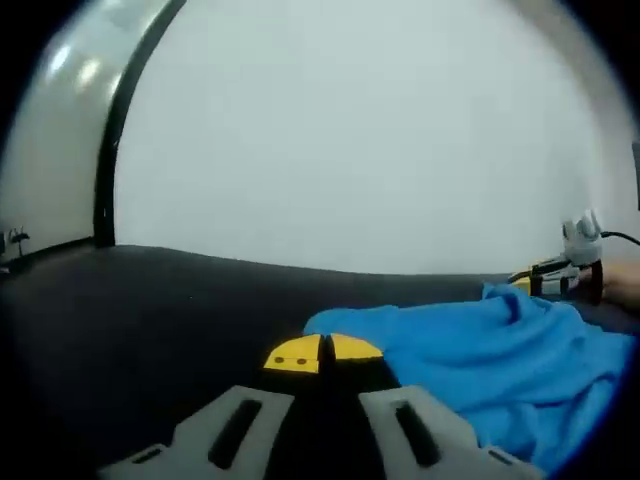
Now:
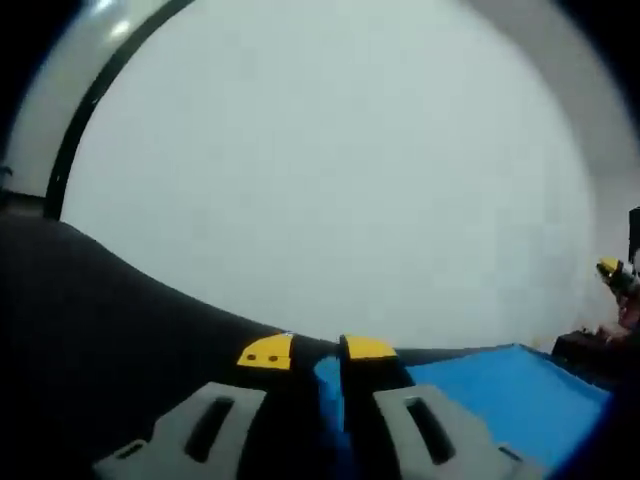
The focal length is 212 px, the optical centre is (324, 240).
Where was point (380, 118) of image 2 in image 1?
[362, 103]
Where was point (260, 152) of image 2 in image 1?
[284, 149]
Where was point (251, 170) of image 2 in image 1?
[282, 163]
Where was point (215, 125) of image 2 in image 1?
[245, 137]
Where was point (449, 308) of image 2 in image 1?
[449, 234]
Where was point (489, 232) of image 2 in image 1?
[473, 170]
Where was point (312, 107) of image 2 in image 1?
[311, 108]
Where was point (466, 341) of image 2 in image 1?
[473, 263]
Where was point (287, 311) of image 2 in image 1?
[327, 251]
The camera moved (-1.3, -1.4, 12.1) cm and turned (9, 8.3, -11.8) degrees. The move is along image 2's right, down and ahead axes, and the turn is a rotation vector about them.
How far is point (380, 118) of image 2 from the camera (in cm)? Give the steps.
Same point in image 1: (362, 103)
Lens distortion: too large to triangulate
Estimated depth ≈ 26.0 cm
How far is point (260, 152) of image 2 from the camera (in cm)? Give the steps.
Same point in image 1: (284, 149)
Lens distortion: too large to triangulate
Estimated depth ≈ 23.8 cm
